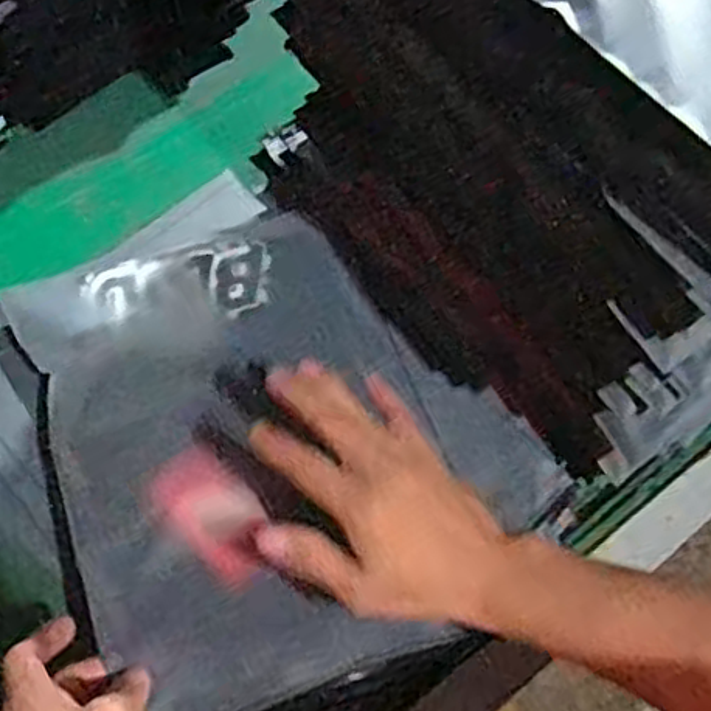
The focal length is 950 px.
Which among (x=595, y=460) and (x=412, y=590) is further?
(x=595, y=460)

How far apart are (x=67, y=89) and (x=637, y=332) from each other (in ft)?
1.588

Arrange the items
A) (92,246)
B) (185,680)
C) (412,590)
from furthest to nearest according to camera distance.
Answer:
(92,246)
(185,680)
(412,590)

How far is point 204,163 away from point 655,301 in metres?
0.415

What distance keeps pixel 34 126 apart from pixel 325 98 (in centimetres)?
24.4

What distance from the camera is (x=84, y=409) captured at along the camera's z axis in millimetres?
622

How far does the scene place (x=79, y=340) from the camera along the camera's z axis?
0.649 meters

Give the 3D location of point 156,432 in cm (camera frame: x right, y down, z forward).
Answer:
(-12.9, 5.0, 61.4)

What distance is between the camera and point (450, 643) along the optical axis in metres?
0.583

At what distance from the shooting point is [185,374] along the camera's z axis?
24.93 inches

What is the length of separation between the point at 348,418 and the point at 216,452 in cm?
11.9

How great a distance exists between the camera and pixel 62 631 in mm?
551

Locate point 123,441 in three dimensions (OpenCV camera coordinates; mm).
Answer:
(-149, 55, 611)

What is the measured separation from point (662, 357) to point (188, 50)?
18.75 inches

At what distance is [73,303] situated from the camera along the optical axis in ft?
2.175

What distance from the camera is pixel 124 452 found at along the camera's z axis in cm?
60.8

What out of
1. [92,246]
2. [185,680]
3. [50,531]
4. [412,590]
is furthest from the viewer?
[92,246]

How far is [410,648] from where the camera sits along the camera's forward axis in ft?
1.914

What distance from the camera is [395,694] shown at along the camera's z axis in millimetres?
580

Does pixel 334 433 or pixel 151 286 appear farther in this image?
pixel 151 286

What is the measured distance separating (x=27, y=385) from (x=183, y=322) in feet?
0.383

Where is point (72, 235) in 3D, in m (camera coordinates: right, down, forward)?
(-0.221, -0.094, 0.734)

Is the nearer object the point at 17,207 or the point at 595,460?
the point at 595,460
